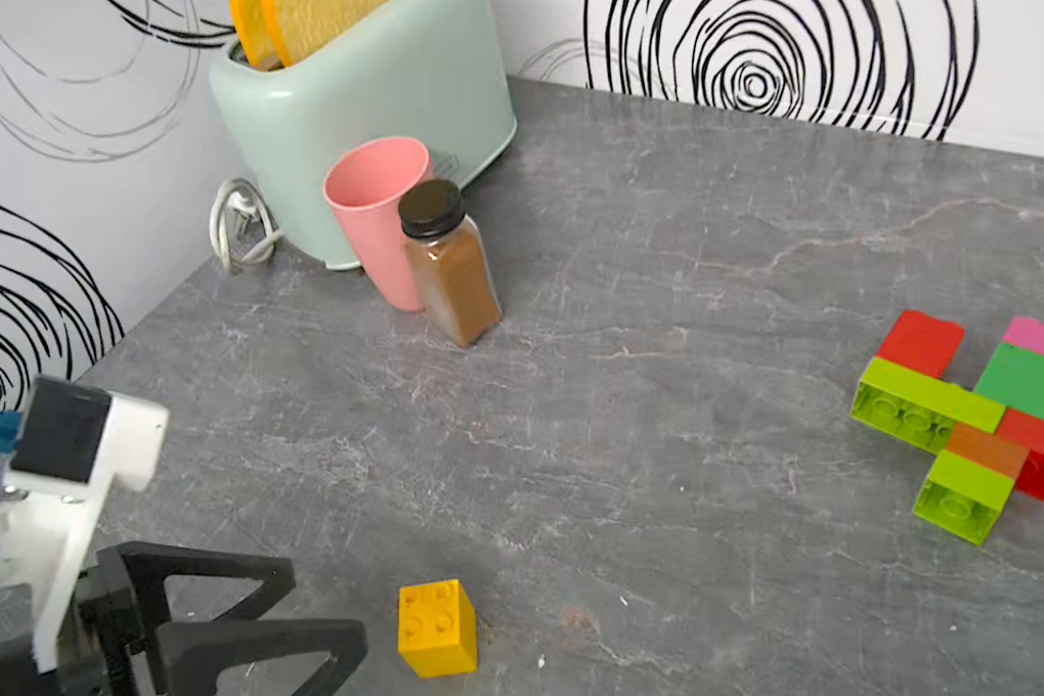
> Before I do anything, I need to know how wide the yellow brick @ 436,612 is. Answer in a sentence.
A gripper closing on the yellow brick @ 436,612 needs an opening of about 3.8 centimeters.
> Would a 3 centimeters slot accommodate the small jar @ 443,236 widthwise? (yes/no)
no
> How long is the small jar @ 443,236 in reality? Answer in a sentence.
Along its longest axis, the small jar @ 443,236 measures 11.2 centimeters.
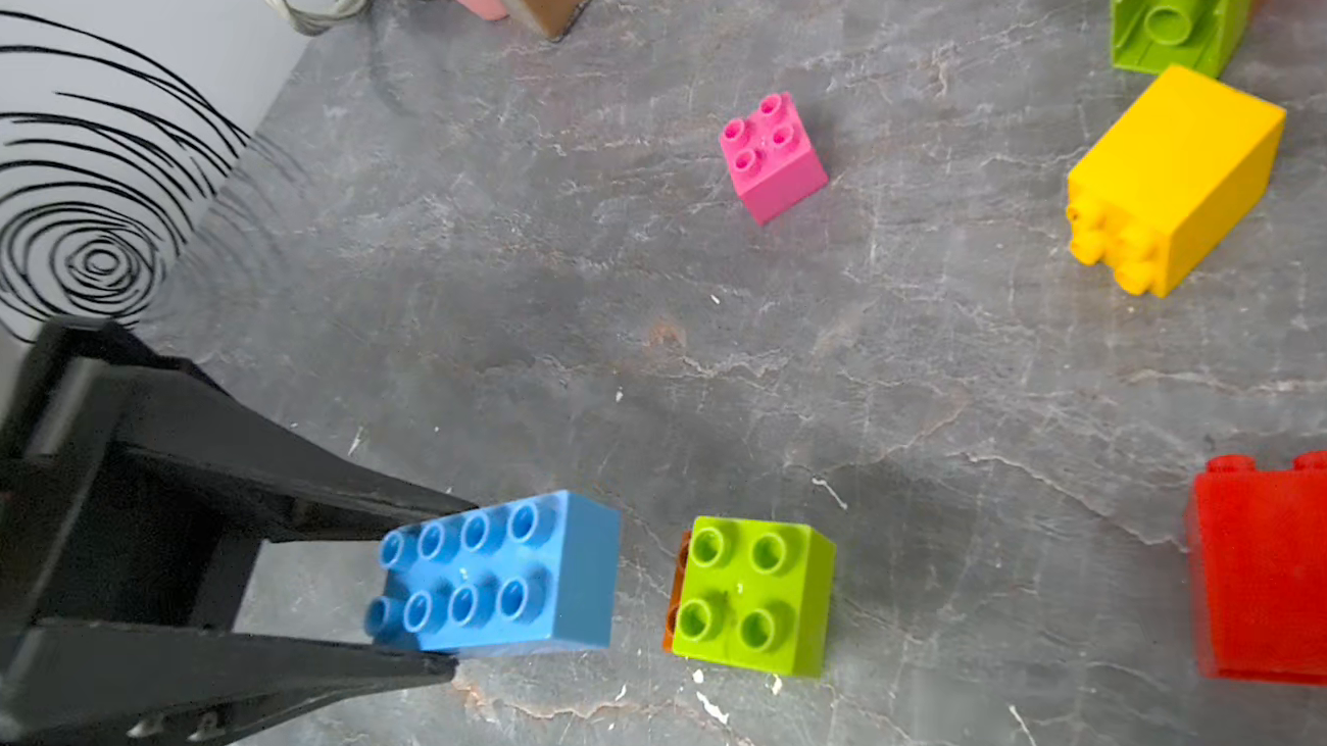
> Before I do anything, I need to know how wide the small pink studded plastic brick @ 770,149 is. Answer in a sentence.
A gripper closing on the small pink studded plastic brick @ 770,149 needs an opening of about 3.1 centimeters.
